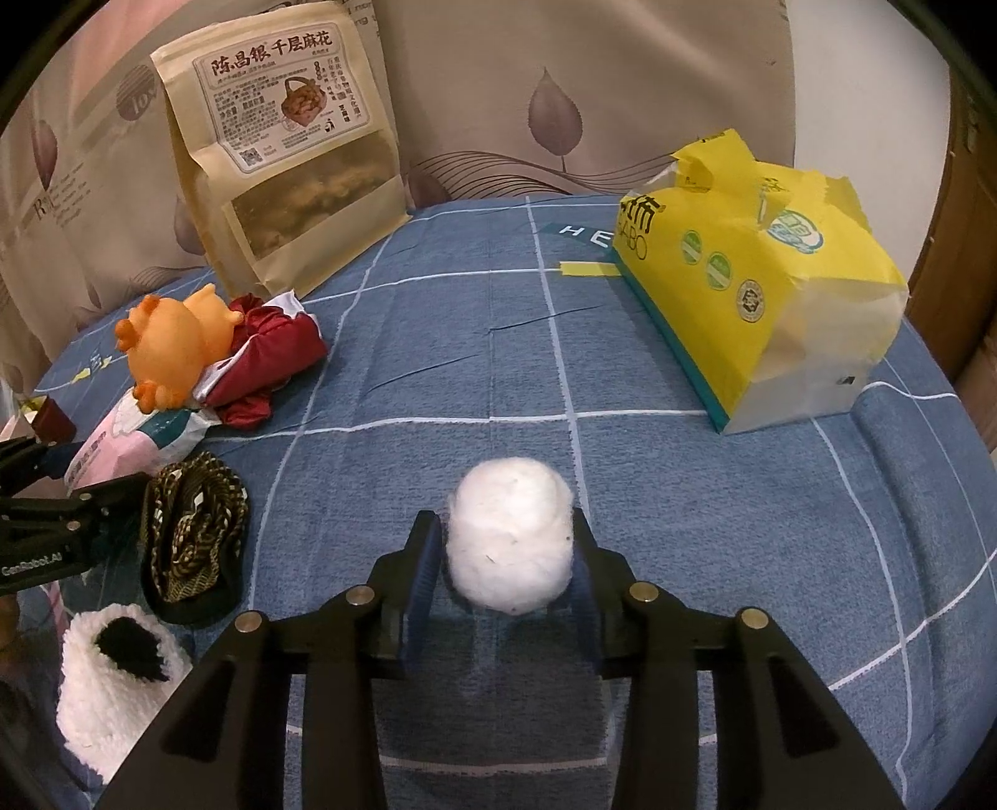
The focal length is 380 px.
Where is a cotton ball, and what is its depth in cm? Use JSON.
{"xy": [510, 535], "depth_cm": 9.7}
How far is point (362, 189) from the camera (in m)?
0.261
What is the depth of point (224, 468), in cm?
13.8
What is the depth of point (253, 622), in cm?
6.2
